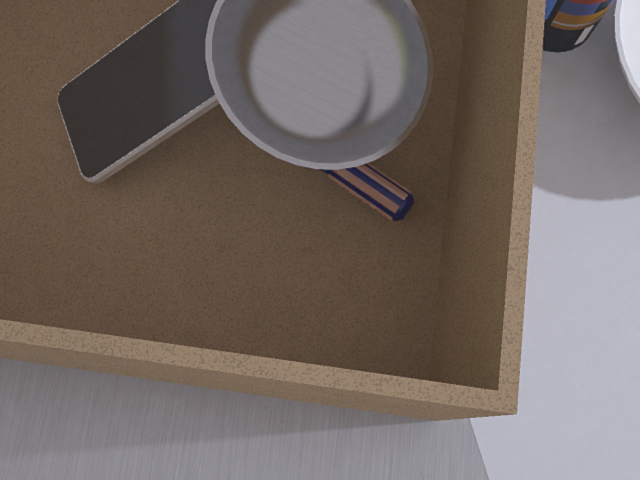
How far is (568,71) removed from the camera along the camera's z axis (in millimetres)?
461

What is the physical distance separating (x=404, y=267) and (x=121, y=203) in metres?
0.174

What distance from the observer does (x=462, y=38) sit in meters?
0.463

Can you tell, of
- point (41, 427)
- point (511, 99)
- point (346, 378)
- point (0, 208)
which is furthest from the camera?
point (0, 208)

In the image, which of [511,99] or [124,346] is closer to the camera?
[124,346]

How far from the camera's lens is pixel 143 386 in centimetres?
40.9

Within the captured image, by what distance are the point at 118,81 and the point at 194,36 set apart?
0.183 feet

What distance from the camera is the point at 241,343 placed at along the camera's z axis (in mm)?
412

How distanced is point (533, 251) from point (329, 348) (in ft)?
0.443

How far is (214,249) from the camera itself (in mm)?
426

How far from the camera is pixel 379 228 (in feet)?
1.411

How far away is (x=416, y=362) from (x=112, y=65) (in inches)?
9.80

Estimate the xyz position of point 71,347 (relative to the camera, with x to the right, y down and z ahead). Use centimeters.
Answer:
(-8.5, 3.7, 24.5)

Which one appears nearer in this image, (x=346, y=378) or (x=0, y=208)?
(x=346, y=378)

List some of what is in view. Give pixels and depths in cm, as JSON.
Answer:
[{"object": "phone", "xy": [140, 91], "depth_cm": 41.6}]

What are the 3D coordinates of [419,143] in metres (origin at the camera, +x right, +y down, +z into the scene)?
(0.061, -0.060, 0.444)

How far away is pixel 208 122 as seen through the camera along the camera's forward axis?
0.447 metres

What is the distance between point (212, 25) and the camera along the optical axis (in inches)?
13.65
